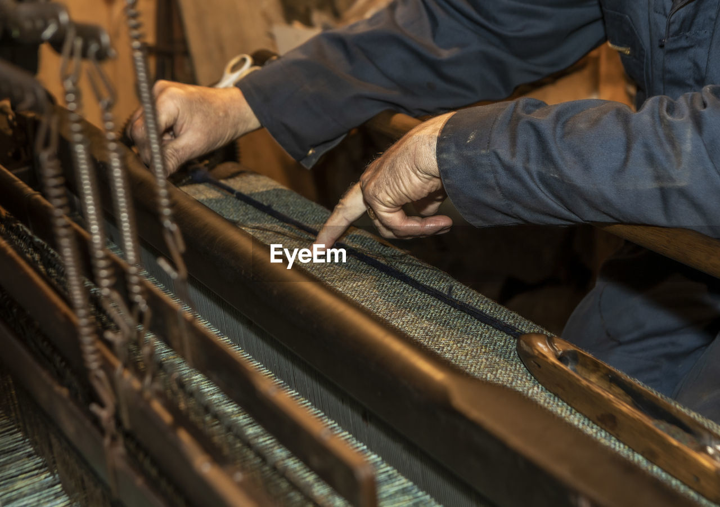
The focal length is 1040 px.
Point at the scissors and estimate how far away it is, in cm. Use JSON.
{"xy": [236, 71], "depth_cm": 141.8}
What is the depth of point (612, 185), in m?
0.922
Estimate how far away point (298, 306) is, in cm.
82.6
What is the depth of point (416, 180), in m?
1.038
